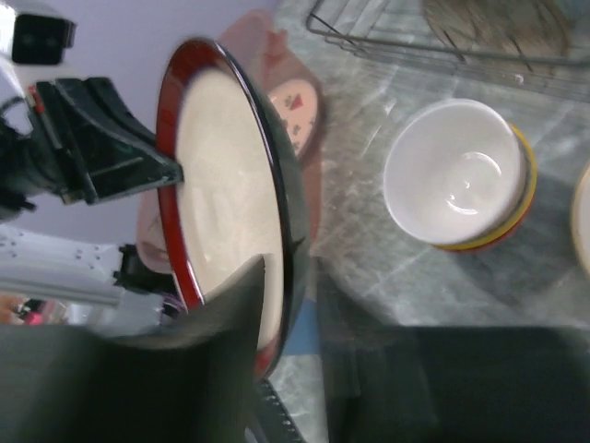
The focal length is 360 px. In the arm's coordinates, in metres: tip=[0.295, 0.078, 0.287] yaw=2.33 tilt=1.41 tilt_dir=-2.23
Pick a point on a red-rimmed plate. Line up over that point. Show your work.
Red-rimmed plate: at (197, 55)
Spot straight below the gripper: (288, 264)
Gap right in the image ≈ -0.037 m
Gap up in the image ≈ 0.122 m
Image right, in the arm's axes = (cos(yaw), sin(yaw)) = (cos(2.33), sin(2.33)) = (-0.688, 0.725)
Image up, in the arm's axes = (-sin(yaw), cos(yaw)) = (-0.725, -0.688)
Move = gap right * image right + gap up * image up = -0.037 * (-0.688, 0.725) + 0.122 * (-0.725, -0.688) = (-0.063, -0.111) m
New position = tip + move = (0.295, 0.078) + (-0.063, -0.111) = (0.232, -0.033) m
Distance to move = sqrt((-0.063)^2 + (-0.111)^2) = 0.128 m
Already lined up (within 0.02 m)? 0.128 >= 0.02, so no
